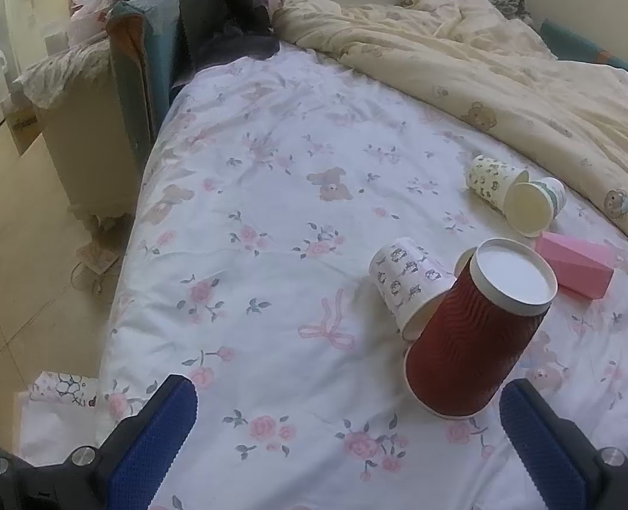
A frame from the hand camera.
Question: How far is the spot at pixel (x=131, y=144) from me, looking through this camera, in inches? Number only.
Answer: 22.3

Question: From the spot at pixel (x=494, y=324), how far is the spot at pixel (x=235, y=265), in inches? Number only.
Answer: 9.2

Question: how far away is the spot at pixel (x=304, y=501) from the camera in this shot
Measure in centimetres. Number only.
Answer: 19.1

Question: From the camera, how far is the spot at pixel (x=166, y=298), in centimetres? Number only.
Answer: 28.7

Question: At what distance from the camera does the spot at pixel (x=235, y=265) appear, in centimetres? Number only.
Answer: 33.4

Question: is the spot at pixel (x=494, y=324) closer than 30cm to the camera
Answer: Yes.

